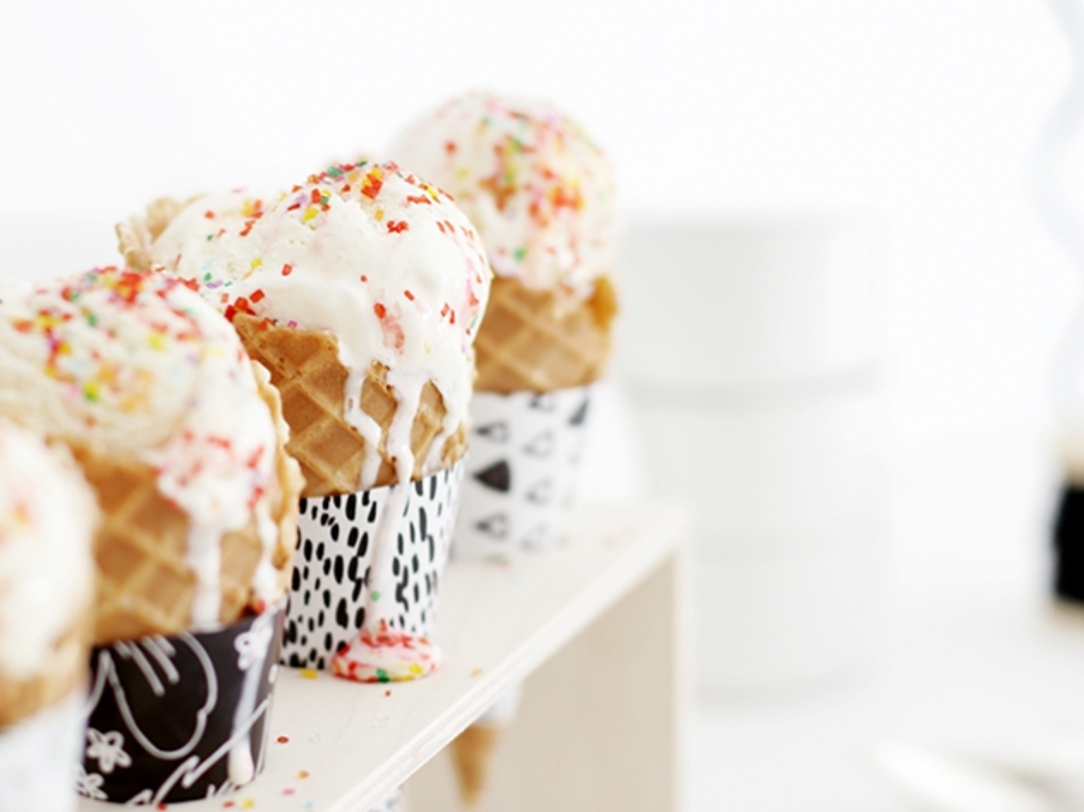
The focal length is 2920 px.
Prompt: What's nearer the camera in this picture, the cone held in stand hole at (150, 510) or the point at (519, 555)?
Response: cone held in stand hole at (150, 510)

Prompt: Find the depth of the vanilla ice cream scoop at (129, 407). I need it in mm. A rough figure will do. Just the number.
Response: 642

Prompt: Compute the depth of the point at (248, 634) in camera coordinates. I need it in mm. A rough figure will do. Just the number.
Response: 677

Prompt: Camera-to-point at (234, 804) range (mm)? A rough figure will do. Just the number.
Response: 694

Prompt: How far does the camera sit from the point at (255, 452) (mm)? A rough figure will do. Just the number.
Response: 654

